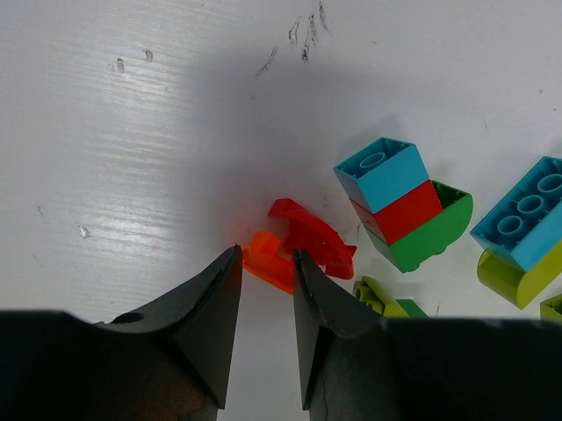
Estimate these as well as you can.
The spot at pixel (161, 252): less than 7.8 cm from camera? Yes or no?
=> No.
The spot at pixel (140, 281): less than 14 cm from camera? Yes or no?
=> No.
The spot at pixel (277, 301): less than 30 cm from camera? Yes or no?
=> Yes.
The spot at pixel (303, 124): less than 30 cm from camera? Yes or no?
=> Yes.
